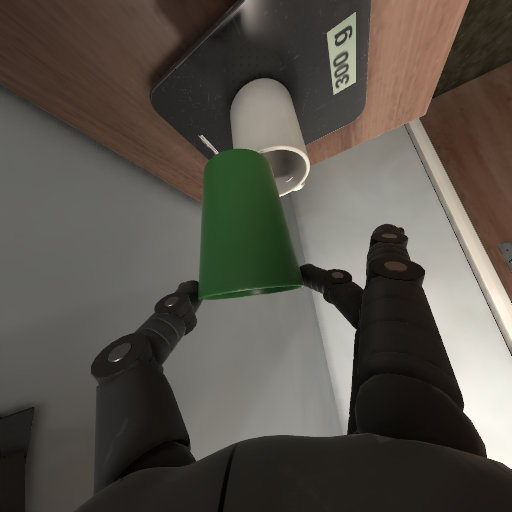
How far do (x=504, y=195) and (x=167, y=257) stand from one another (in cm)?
150.1

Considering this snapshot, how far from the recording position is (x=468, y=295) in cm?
92.1

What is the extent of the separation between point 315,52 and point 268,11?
2.19 inches

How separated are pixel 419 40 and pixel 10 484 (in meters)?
0.52

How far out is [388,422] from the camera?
0.03m

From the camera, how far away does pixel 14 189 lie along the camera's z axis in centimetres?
17.7

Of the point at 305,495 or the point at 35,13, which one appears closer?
the point at 305,495

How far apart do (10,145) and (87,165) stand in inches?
2.43

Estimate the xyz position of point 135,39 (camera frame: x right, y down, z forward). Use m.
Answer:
(-0.109, -0.196, 0.167)

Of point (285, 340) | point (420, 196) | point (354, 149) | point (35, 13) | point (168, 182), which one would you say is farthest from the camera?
point (354, 149)

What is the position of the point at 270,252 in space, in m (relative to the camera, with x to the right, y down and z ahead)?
(0.008, -0.002, 0.107)

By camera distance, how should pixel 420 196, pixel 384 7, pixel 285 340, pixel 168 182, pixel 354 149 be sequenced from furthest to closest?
pixel 354 149, pixel 420 196, pixel 285 340, pixel 168 182, pixel 384 7

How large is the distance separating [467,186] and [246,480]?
150.1 centimetres

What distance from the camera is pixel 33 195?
0.616 feet

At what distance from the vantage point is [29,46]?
163 mm

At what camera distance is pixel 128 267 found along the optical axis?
252 mm

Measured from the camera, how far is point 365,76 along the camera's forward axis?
0.672ft

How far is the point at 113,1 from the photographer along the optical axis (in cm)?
14.6

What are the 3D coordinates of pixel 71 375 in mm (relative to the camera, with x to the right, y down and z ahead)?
(-180, 116, 180)

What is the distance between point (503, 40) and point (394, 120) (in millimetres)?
1413

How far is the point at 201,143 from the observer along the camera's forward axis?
25.7cm

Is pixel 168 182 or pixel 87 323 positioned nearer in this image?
pixel 87 323

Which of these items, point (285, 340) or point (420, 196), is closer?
point (285, 340)
